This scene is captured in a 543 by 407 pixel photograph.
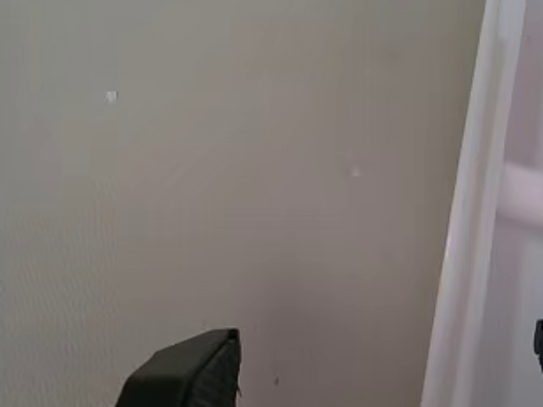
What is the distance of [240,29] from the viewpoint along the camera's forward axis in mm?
154

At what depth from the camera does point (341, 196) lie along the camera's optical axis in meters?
0.135

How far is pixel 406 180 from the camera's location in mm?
138

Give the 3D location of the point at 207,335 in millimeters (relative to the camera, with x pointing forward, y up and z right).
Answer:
(94, -18, -9)

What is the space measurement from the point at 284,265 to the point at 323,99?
0.038 meters

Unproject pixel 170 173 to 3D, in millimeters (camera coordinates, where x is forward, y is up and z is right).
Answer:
(135, 5, -19)

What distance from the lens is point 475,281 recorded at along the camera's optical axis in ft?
0.371

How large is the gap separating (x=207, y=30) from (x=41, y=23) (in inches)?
1.31

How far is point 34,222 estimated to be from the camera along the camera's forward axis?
0.422 ft

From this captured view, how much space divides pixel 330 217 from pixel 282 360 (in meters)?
0.030

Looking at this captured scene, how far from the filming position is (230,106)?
14.4cm

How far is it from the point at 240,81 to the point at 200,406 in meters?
0.086

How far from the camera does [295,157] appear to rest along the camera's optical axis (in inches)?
5.47

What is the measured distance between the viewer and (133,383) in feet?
0.245

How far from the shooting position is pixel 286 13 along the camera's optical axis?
0.514 ft

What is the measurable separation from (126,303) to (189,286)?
11 mm

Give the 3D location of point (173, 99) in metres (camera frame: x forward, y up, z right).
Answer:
(0.144, 0.020, -0.019)
